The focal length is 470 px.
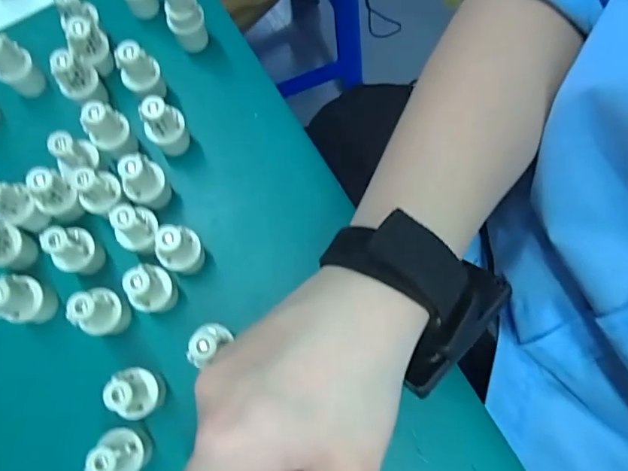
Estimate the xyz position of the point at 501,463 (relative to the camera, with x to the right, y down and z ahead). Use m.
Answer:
(0.099, 0.120, 0.253)

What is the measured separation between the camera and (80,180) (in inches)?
9.88

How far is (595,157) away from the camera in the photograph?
230 millimetres

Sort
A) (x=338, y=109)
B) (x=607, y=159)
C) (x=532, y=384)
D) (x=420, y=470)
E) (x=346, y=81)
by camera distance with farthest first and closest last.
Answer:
(x=346, y=81) > (x=338, y=109) > (x=532, y=384) > (x=420, y=470) > (x=607, y=159)

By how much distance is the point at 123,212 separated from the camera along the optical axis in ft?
0.804

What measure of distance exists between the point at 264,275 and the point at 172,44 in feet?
0.576

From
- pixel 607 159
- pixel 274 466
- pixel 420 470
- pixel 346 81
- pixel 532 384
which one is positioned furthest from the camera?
pixel 346 81

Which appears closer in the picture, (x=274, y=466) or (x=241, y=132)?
(x=274, y=466)

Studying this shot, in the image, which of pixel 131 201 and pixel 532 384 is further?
pixel 532 384

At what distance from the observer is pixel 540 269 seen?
0.978 feet

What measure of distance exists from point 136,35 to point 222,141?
10.1 cm

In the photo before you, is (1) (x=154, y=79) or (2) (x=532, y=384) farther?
(2) (x=532, y=384)

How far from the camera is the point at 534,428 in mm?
335

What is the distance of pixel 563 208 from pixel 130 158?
0.232 metres

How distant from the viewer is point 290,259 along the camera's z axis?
28.5 centimetres

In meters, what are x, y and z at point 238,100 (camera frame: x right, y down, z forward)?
(-0.051, -0.090, 0.313)

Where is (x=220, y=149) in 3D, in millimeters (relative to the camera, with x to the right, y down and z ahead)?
(-61, -56, 306)

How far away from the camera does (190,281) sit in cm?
27.8

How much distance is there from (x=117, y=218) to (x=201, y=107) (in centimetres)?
10.6

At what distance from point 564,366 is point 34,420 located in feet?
1.050

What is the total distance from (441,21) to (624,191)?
963mm

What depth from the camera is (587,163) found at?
0.235 metres

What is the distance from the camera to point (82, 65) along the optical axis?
288mm
